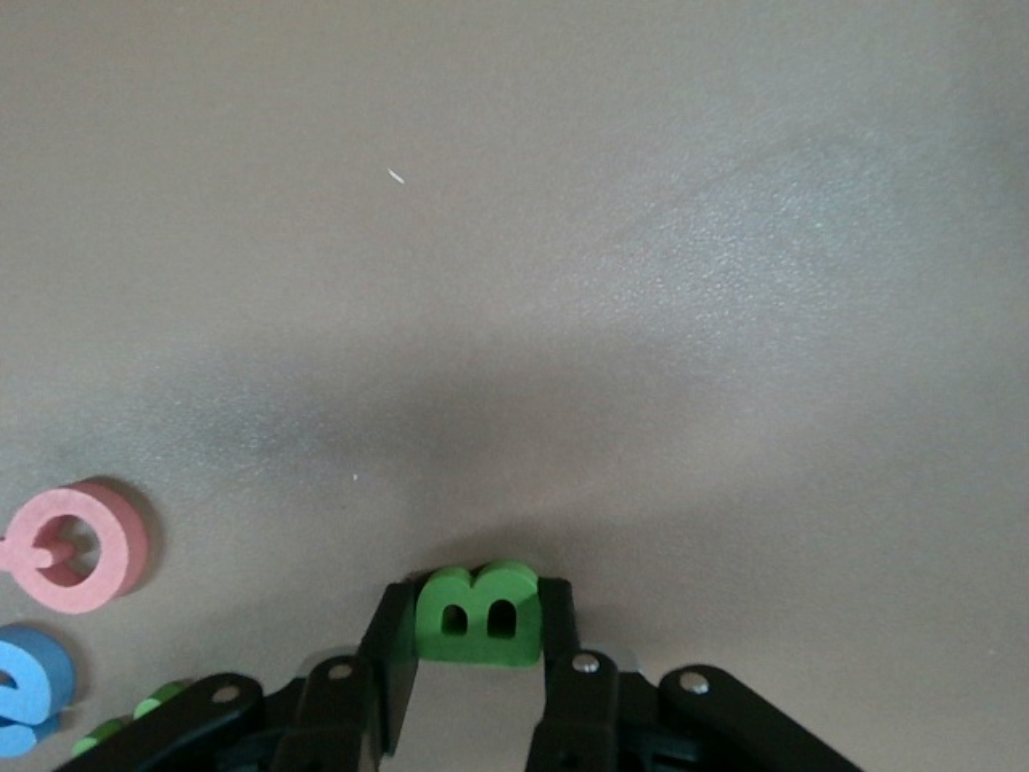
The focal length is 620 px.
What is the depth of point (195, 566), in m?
0.164
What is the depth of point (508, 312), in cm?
15.3
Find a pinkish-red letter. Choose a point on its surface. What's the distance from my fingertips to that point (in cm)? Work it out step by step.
Where the fingertips would meet: at (477, 615), depth ≈ 16.4 cm
Pinkish-red letter: at (74, 547), depth ≈ 16.5 cm
Ahead = object depth - fingertip depth = 16.5 - 16.4 = 0.1 cm
Right of the fingertips ≈ -10.8 cm
Down from the fingertips ≈ -1.7 cm
Distance = sqrt(ahead^2 + right^2 + down^2) = sqrt(0.1^2 + (-10.8)^2 + (-1.7)^2) = 10.9 cm
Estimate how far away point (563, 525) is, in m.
0.156
